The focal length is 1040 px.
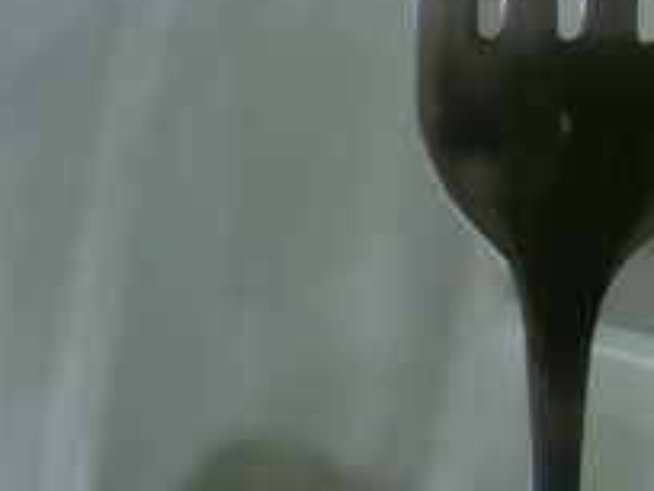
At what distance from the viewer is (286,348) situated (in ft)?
0.956

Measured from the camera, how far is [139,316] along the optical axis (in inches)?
10.34

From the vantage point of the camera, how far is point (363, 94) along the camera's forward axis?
0.922 ft

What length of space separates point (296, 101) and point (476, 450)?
103mm

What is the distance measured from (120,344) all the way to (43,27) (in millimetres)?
106

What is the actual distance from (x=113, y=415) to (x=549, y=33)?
20.1 centimetres

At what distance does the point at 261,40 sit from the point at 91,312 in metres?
0.099

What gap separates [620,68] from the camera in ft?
0.271

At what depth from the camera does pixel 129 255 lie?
0.846ft

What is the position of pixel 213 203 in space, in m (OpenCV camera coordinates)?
(-0.027, -0.011, 0.272)

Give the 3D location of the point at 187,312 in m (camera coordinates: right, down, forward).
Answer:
(-0.033, 0.016, 0.275)

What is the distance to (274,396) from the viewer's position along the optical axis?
0.960 ft

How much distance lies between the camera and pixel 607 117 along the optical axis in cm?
8.4

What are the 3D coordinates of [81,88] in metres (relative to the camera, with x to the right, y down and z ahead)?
(-0.067, -0.045, 0.313)

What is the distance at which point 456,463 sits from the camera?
23.0 cm

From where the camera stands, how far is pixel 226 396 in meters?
0.291
